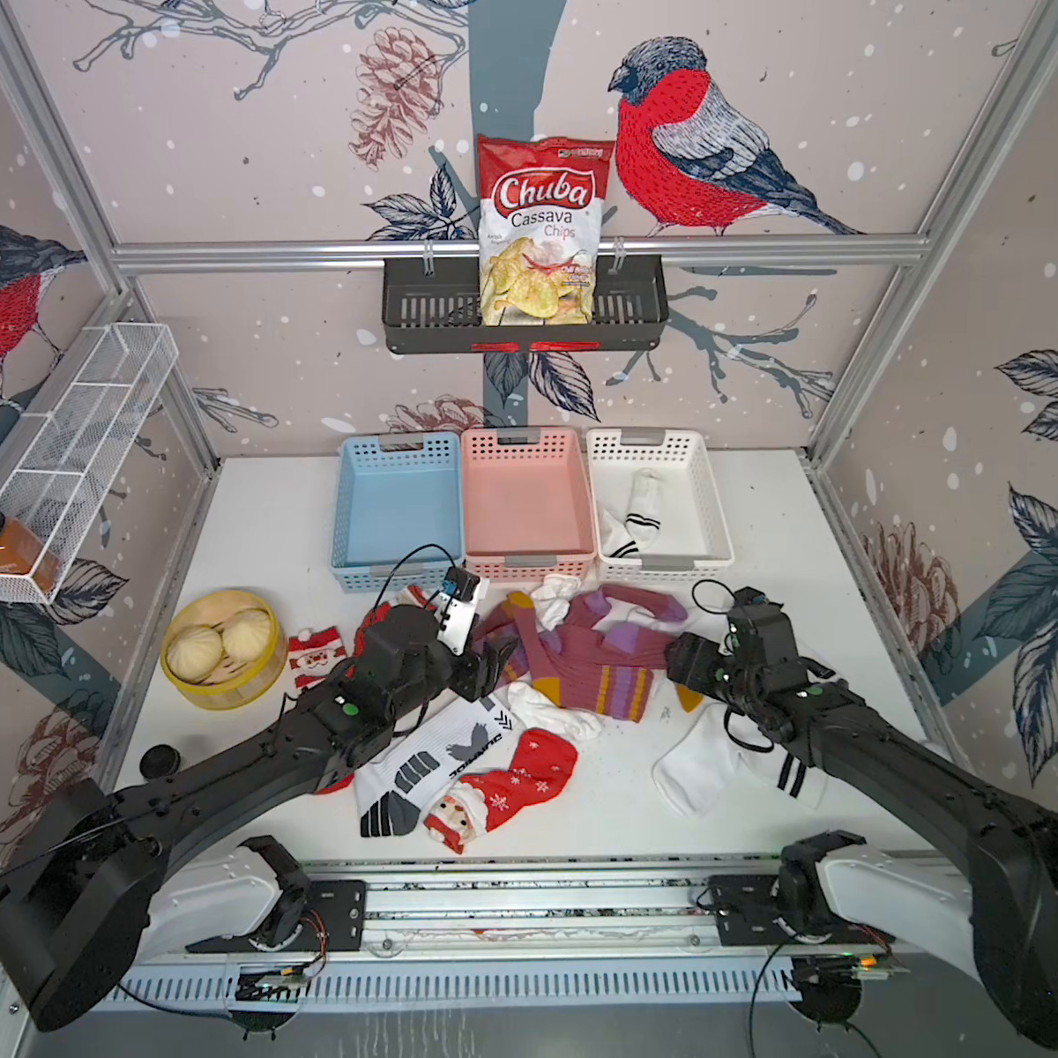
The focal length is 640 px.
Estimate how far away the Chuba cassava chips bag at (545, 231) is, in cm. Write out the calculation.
Edges: (545, 137), (545, 325)
Real size ≈ 25.0 cm
Apparent size = 325 − 137 = 188 px
Depth = focal length × real size ÷ apparent size = 640 × 25.0 ÷ 188 = 85.1 cm
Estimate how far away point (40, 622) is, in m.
0.82
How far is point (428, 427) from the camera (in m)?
1.23
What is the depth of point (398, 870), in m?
0.80
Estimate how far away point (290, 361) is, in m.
1.12
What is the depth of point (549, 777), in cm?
83.2
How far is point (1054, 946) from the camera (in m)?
0.40
